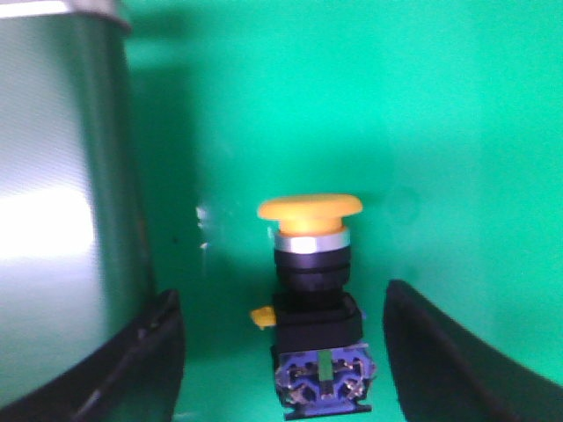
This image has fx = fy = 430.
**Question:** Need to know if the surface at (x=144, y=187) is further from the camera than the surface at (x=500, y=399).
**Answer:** Yep.

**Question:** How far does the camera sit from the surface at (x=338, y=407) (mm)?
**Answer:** In camera coordinates, the surface at (x=338, y=407) has a depth of 140 millimeters.

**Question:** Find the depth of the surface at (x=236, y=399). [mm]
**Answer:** In camera coordinates, the surface at (x=236, y=399) has a depth of 157 millimeters.

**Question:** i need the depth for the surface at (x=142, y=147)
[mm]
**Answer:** The estimated depth of the surface at (x=142, y=147) from the camera is 159 millimeters.

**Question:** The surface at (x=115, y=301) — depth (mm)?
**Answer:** The distance between the lens and the surface at (x=115, y=301) is 115 millimeters.

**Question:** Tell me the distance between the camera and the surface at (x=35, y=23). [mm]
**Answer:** The picture puts the surface at (x=35, y=23) at a depth of 108 millimeters.

